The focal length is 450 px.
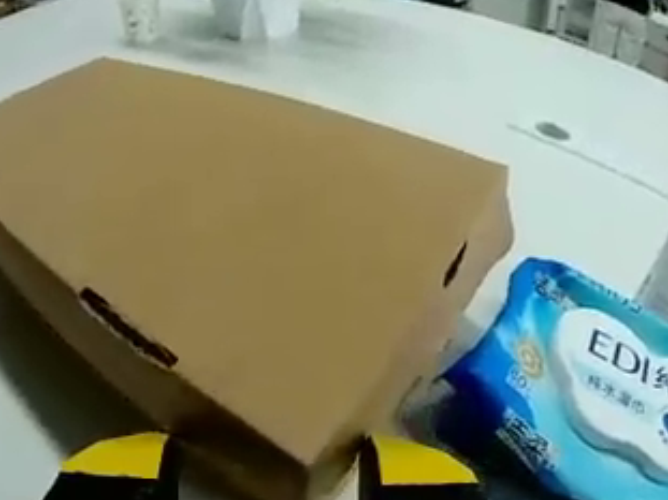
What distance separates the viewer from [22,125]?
0.613 feet

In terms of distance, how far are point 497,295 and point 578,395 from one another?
0.100m

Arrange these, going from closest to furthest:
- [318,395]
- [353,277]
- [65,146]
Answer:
[318,395] < [353,277] < [65,146]

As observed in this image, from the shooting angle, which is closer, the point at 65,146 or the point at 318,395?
the point at 318,395

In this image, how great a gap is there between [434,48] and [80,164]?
63.4cm

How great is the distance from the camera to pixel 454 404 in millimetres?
189

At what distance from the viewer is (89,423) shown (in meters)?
0.175

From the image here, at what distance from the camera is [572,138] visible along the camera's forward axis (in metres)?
0.439

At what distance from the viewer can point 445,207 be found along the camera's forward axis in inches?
5.71

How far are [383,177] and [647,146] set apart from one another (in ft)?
1.597

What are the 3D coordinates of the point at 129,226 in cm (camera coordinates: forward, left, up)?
(13.1, 6.3, 0.7)

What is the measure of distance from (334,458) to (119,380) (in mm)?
70

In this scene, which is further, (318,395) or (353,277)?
(353,277)

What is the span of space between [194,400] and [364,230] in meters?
0.069

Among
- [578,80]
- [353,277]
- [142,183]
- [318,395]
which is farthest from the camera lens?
[578,80]

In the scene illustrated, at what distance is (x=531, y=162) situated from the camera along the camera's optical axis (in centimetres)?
38.8

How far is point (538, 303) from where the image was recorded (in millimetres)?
205

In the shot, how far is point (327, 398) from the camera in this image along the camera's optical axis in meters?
0.093

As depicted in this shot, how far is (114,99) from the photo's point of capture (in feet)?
0.676

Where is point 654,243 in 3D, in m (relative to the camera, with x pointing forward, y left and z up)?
(0.309, -0.268, 0.001)

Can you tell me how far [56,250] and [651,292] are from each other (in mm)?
285

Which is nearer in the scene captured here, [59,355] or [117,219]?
[117,219]

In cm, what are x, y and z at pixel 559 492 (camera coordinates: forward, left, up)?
(14.2, -9.0, -9.3)
